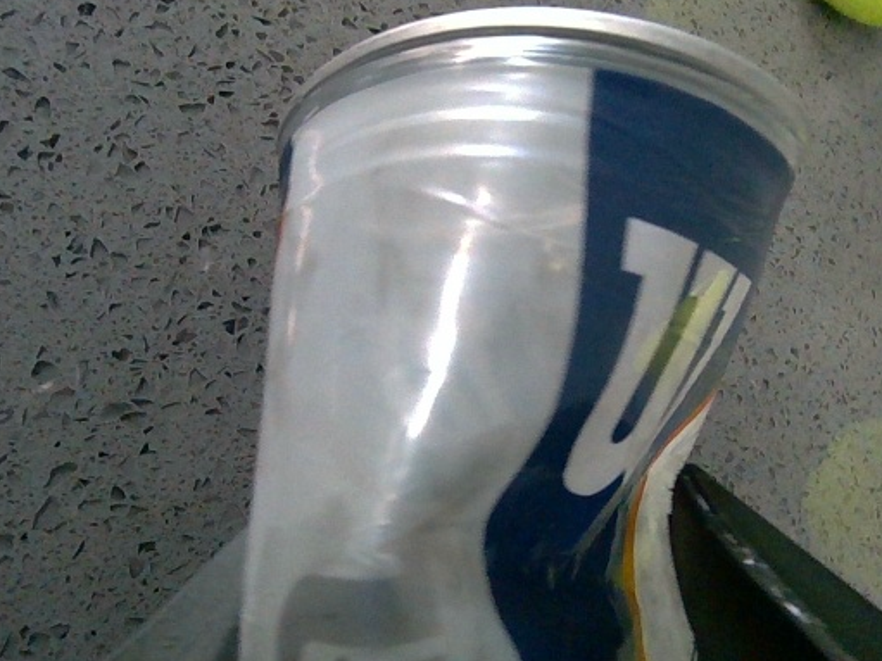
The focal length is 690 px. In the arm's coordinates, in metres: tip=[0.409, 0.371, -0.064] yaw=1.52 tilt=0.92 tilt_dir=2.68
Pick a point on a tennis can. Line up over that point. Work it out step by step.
Tennis can: at (487, 390)
Where the gripper would land: (489, 481)
Offset right in the picture ≈ -0.018 m
Offset up in the picture ≈ 0.007 m
Picture right, in the arm's axes = (cos(yaw), sin(yaw)) = (cos(1.52), sin(1.52)) = (0.051, 0.999)
Picture up, in the arm's axes = (-sin(yaw), cos(yaw)) = (-0.999, 0.051)
Move = offset right * picture right + offset up * picture up = -0.018 * (0.051, 0.999) + 0.007 * (-0.999, 0.051) = (-0.008, -0.018) m
Target = tip + move = (0.409, 0.371) + (-0.008, -0.018) = (0.401, 0.353) m
Length of the move = sqrt((-0.008)^2 + (-0.018)^2) = 0.01970 m
Already lined up (within 0.02 m)? 0.01970 < 0.02, so yes
